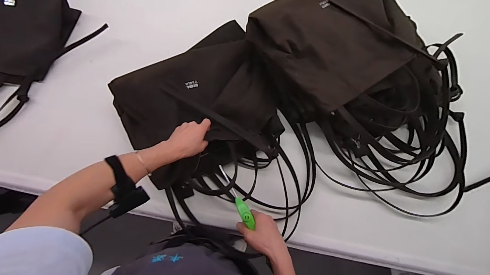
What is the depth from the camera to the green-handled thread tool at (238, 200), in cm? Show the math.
Edges: (221, 165), (253, 230)
Real span across the view ≈ 15.6 cm
Span in pixels = √((253 - 221)² + (230 - 165)²) = 72 px
Focal length ≈ 230 px
Distance = focal length · real span / span in pixels = 230 · 15.6 / 72 = 49.8 cm
